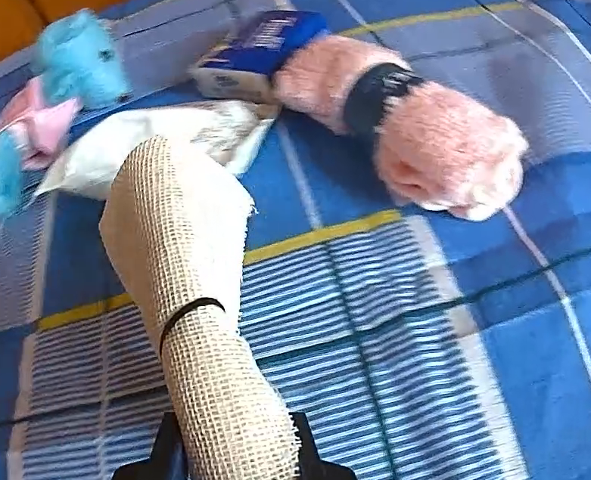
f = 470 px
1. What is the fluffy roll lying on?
A checked cloth
2. What's the z-distance of the point at <584, 304> from the camera (inches)? Number only.
5.7
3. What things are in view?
Rolled cloths, white packet, small box, soft blue and pink items, checked cloth
4. What's the spatial distance between the point at <584, 304> and the point at <388, 472> (inches)? Number only.
3.7
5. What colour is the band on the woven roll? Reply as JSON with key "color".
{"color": "black"}
